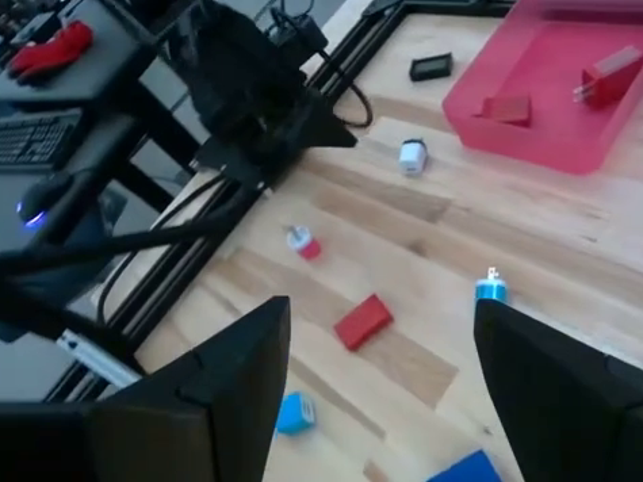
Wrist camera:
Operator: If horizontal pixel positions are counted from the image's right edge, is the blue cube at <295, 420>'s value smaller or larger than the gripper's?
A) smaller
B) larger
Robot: B
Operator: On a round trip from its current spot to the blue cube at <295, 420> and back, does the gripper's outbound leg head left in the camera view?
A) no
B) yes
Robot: B
